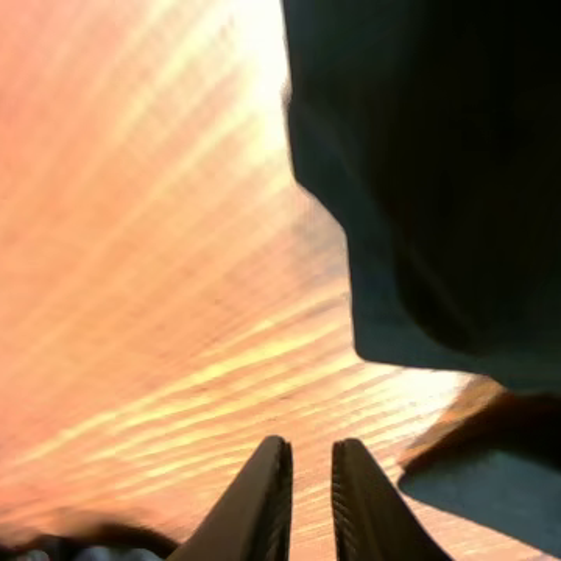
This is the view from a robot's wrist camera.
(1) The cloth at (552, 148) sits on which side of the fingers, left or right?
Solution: Right.
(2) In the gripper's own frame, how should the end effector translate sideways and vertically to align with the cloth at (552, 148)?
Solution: 5.4 cm right; 5.1 cm up.
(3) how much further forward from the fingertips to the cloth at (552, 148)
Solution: Roughly 4.3 cm.
